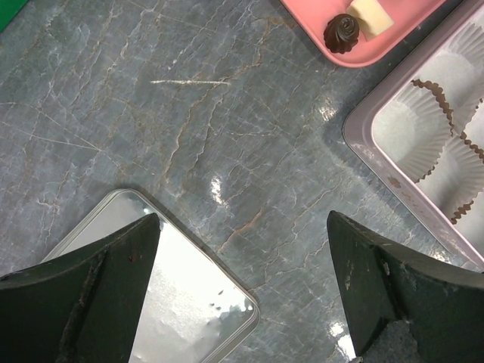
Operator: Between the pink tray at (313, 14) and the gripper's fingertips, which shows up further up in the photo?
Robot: The pink tray at (313, 14)
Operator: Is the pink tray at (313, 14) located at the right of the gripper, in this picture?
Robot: Yep
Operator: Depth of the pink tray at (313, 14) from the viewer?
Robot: Approximately 24.2 cm
